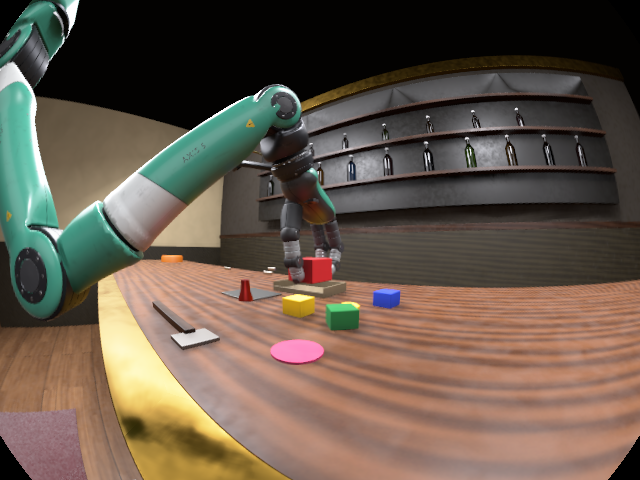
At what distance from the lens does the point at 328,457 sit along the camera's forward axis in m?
0.113

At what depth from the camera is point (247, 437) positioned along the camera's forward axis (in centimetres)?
12.9

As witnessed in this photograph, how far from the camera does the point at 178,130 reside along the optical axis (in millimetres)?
2973

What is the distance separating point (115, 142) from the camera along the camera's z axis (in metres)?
2.102

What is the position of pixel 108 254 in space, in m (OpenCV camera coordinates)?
(-0.211, 0.014, 0.155)

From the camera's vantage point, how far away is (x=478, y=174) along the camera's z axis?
148.4 cm

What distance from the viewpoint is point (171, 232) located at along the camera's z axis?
301.1cm

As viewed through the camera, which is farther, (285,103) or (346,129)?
(346,129)

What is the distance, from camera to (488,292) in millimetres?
615

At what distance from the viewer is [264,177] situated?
114.34 inches

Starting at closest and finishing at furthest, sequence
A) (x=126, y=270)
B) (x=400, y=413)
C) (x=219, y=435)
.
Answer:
(x=219, y=435), (x=400, y=413), (x=126, y=270)

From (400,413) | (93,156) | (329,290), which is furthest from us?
(93,156)

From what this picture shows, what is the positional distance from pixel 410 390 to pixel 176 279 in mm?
1049

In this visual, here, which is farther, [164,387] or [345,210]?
[345,210]

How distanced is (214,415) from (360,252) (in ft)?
7.094

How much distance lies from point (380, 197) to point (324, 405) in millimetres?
1971

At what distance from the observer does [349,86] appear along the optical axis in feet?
7.549

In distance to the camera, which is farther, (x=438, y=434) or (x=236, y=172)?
(x=236, y=172)

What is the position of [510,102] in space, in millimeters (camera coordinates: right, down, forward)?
(1703, -1229, 1233)

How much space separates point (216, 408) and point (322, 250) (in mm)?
326

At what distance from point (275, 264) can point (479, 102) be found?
2.974 metres

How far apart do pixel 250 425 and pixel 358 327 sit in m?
0.298

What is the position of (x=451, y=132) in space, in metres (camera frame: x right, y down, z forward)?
(1.097, -0.897, 1.516)
